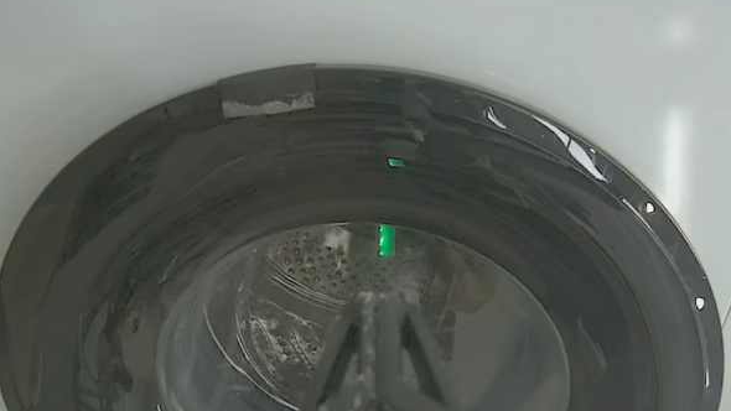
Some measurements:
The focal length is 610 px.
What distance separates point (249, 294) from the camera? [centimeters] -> 44.7
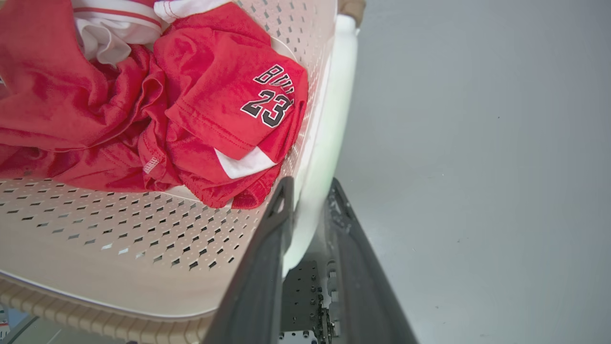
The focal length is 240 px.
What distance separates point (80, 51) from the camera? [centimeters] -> 18.6
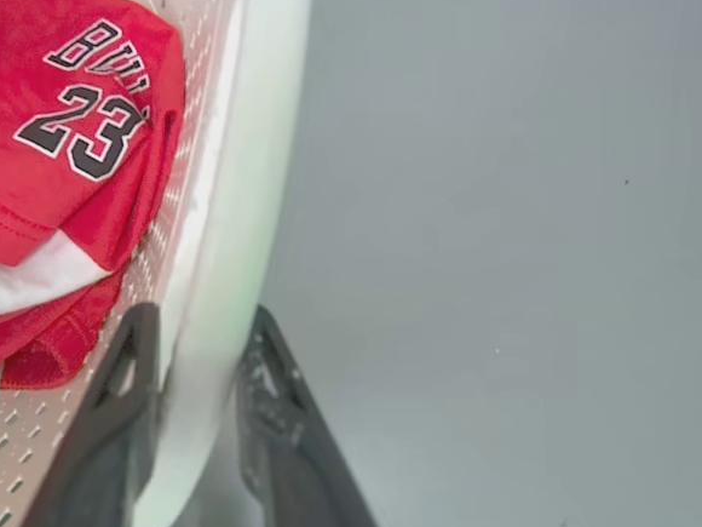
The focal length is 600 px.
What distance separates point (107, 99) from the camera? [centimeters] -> 18.7
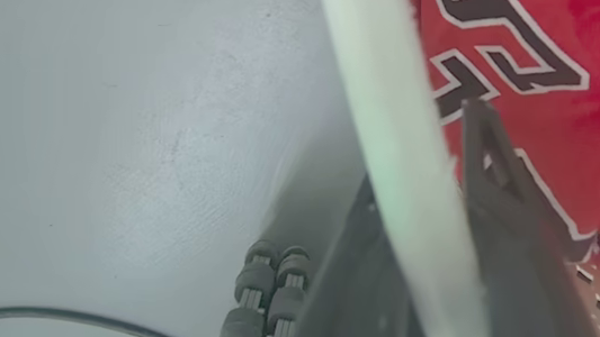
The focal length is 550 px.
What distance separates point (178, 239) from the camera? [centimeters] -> 43.7
